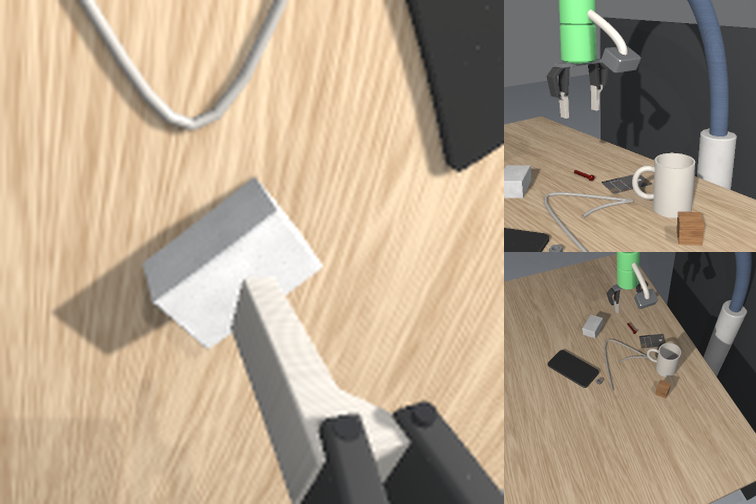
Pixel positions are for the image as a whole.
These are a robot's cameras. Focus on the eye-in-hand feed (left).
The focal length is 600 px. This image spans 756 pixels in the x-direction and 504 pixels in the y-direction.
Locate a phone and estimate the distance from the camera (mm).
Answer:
[468, 1], 266 mm

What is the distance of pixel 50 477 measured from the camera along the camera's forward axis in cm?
38.8

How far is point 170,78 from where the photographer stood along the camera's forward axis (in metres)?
0.246

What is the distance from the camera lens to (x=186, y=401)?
373mm

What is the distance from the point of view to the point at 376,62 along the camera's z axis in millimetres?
277

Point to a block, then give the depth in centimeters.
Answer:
(226,256), 26.9 centimeters

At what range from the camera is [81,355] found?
12.73 inches

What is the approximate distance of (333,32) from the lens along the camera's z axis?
10.23 inches

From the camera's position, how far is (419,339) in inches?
16.31
